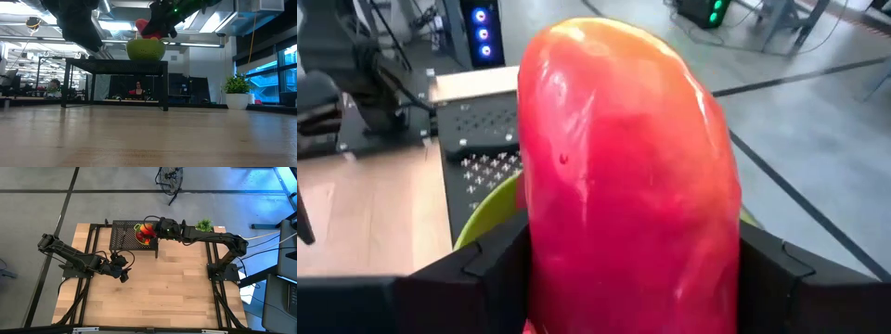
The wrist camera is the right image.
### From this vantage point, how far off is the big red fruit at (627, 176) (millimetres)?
67 millimetres

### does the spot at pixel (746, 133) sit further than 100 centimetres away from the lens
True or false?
true

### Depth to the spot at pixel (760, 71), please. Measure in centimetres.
257.0 centimetres

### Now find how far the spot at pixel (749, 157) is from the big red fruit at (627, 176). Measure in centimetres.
196.3 centimetres

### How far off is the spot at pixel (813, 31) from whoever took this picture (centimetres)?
331.0 centimetres

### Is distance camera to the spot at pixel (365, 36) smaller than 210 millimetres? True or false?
false

